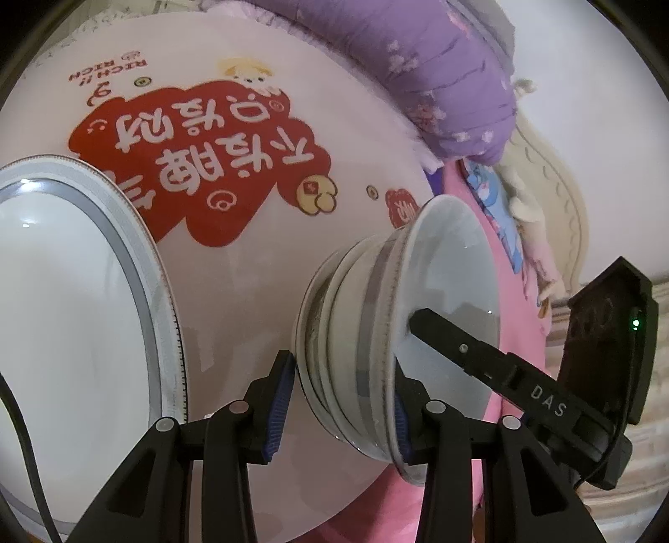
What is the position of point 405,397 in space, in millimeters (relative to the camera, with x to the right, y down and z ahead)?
(23, 35, 83)

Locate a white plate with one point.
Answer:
(75, 317)

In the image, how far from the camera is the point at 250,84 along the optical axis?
23.1cm

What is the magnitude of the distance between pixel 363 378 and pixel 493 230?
4.344 feet

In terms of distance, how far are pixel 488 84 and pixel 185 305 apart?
777 millimetres

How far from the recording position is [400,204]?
0.336 m

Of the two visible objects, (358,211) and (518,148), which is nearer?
(358,211)

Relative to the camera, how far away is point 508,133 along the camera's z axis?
0.538 metres

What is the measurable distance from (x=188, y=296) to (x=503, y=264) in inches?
53.70

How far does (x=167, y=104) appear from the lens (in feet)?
0.552

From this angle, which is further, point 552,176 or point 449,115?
point 552,176

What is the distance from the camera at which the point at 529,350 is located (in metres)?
1.327

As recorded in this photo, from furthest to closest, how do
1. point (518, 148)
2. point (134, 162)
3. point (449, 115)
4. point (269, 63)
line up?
point (518, 148) > point (449, 115) > point (269, 63) > point (134, 162)

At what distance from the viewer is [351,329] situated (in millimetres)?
102

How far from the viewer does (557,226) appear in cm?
130.0

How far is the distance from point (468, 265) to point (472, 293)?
22mm

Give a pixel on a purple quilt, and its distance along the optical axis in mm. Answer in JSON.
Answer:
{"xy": [418, 70], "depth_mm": 452}

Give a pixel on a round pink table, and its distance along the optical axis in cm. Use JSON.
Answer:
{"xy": [250, 272], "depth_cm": 19.6}

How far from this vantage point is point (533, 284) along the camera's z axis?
1.434m

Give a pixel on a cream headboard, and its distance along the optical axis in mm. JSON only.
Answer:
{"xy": [560, 200], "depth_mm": 1191}

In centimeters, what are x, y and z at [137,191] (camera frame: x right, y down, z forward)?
(-14.5, -7.4, 14.9)
